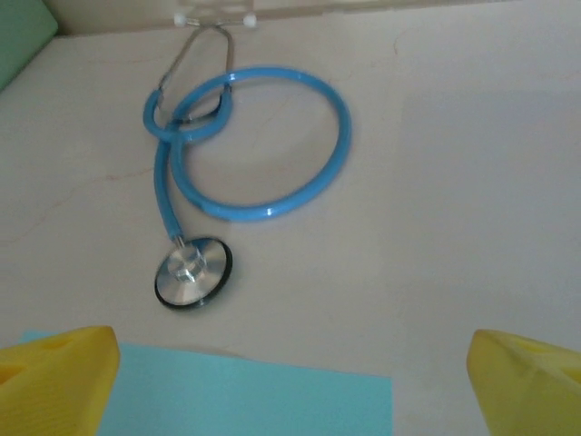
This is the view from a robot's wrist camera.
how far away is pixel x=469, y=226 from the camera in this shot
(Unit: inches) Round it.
8 in.

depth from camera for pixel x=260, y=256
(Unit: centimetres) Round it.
20 cm.

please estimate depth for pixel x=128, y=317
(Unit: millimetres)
191 mm.

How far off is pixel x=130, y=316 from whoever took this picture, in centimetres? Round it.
19 cm.

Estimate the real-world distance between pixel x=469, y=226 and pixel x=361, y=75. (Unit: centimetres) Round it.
16 cm.

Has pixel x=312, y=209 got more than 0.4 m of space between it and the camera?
No.

